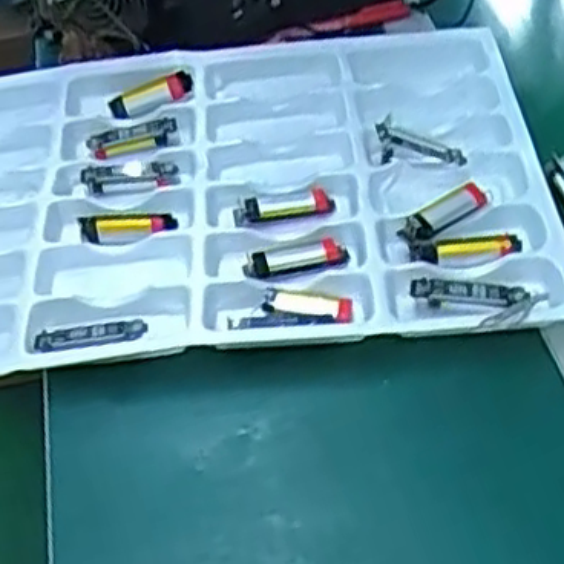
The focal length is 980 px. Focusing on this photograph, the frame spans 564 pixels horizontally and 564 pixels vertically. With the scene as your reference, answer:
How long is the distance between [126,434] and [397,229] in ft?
0.740

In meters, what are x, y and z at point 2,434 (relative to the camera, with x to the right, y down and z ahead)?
(-0.171, 0.093, 0.585)

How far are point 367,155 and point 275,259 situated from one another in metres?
0.126

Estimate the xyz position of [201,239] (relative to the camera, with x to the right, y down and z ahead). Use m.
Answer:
(-0.054, -0.028, 0.653)

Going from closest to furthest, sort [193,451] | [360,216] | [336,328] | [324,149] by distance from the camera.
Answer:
[193,451] → [336,328] → [360,216] → [324,149]

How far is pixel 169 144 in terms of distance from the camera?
74.9 centimetres

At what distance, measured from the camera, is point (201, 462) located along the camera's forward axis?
0.534m

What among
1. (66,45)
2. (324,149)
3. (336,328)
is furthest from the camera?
(66,45)

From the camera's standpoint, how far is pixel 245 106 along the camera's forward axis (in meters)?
0.781

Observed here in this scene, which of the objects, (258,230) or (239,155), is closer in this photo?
(258,230)

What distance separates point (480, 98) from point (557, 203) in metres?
0.139

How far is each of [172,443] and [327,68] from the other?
375 millimetres

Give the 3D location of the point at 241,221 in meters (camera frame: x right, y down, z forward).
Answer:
(-0.028, -0.041, 0.676)

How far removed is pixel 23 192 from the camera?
732 mm

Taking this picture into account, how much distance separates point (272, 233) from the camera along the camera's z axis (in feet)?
2.171

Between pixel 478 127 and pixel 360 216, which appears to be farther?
pixel 478 127

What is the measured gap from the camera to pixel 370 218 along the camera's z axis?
659mm

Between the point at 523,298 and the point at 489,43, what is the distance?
295mm

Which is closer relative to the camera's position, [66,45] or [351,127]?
[351,127]

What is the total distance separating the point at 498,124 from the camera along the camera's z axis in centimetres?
74.3

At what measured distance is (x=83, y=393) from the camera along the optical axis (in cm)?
57.5

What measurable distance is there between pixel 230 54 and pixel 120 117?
10.8 centimetres

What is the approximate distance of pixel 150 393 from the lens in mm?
570
